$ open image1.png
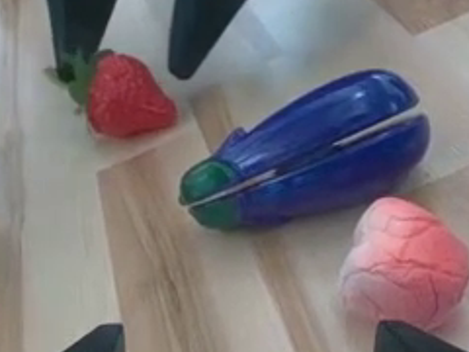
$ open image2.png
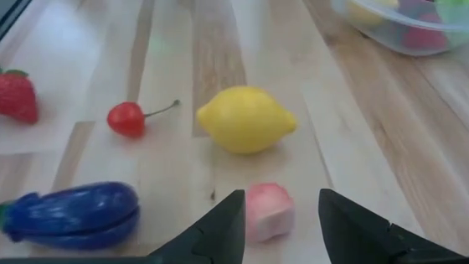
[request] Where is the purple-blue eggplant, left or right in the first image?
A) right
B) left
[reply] A
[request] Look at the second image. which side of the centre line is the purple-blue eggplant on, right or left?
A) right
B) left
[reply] B
